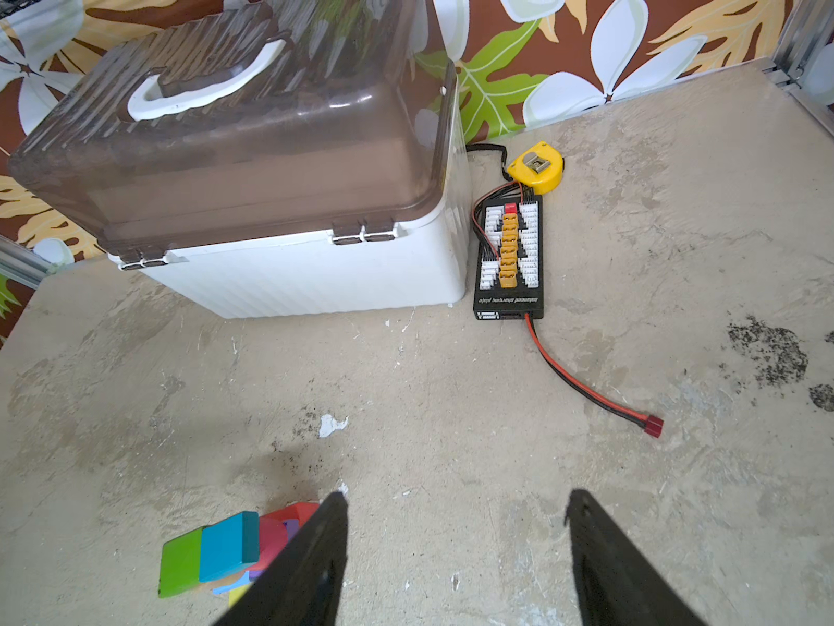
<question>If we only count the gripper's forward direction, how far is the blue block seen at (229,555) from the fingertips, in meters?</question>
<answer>0.073</answer>
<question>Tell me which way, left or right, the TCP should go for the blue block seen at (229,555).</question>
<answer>left</answer>
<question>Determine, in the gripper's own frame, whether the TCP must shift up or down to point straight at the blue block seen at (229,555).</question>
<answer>down</answer>
